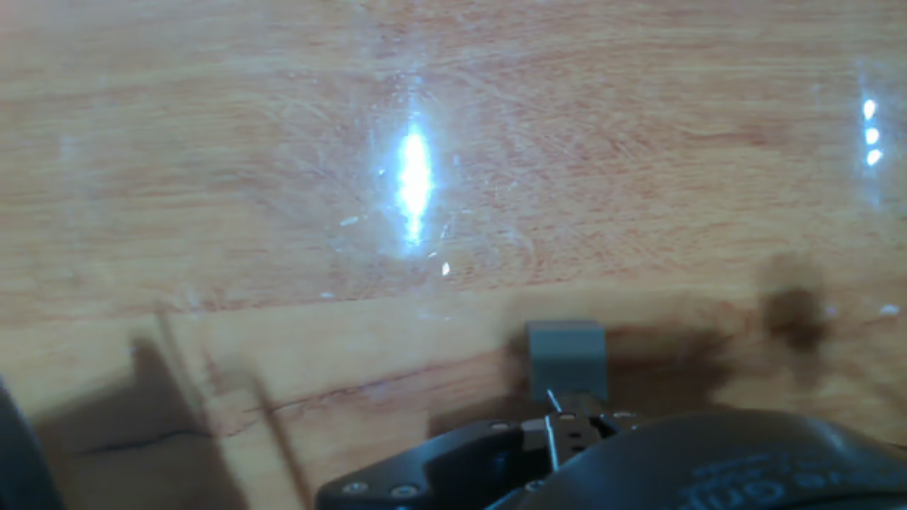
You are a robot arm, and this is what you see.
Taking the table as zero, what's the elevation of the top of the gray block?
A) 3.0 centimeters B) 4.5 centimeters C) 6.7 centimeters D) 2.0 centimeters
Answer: A)
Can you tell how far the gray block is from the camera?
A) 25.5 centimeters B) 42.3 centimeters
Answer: A)
